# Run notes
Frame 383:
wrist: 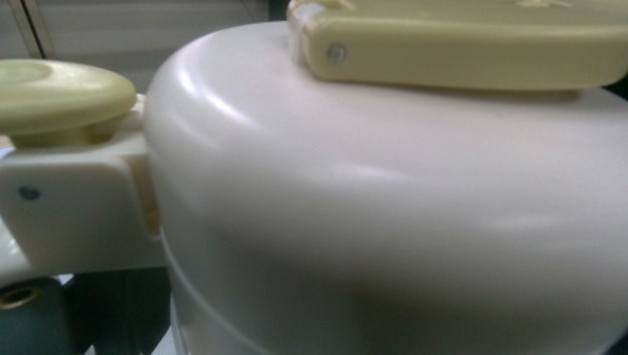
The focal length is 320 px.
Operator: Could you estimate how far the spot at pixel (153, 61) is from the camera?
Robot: Looks like 49 inches.
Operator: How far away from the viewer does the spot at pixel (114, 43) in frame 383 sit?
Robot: It's about 45 inches away.
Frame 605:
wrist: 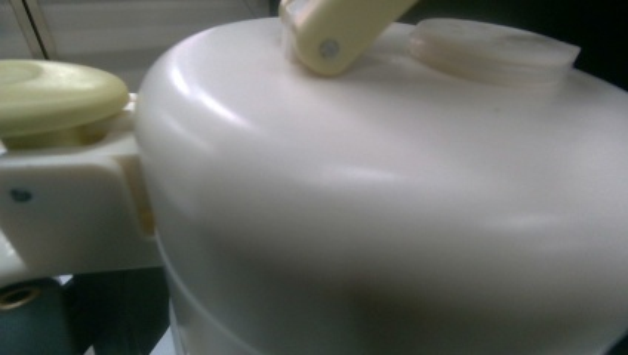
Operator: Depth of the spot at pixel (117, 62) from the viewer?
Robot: Around 46 inches.
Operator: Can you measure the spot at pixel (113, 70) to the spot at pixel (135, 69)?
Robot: Best guess: 3 inches.
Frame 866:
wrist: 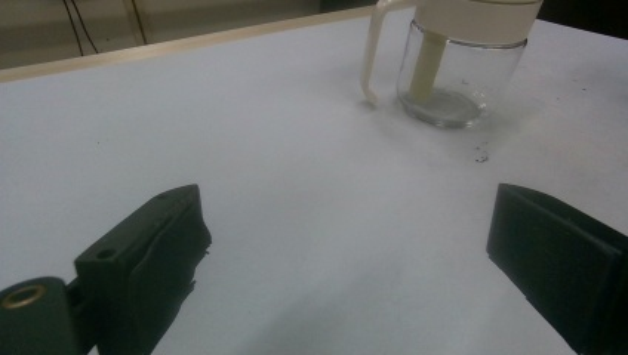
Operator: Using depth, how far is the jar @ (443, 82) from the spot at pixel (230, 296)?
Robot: roughly 8 inches
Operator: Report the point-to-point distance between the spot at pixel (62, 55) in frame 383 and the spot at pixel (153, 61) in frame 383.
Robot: Close to 11 inches.
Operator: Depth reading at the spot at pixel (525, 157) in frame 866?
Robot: Around 9 inches.
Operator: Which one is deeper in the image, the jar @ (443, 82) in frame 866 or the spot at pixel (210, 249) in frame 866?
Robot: The farther one is the jar @ (443, 82) in frame 866.
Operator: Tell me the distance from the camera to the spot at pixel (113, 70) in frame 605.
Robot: Its depth is about 46 inches.
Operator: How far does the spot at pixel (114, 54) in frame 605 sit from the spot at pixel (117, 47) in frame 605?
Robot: Roughly 1 inch.
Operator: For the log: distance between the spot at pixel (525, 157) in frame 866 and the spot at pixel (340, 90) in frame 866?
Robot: Approximately 6 inches.
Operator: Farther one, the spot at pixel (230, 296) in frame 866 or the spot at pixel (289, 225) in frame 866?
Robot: The spot at pixel (289, 225) in frame 866 is further away.
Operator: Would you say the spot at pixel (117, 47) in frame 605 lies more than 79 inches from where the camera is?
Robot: no
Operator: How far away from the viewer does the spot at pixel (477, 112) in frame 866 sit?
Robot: Roughly 10 inches from the viewpoint.
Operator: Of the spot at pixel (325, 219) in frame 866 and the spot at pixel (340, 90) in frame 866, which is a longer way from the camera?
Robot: I think the spot at pixel (340, 90) in frame 866.
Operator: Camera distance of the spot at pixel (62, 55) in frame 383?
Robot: Approximately 42 inches.
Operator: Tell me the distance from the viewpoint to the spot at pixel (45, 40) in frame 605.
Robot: Somewhere near 40 inches.
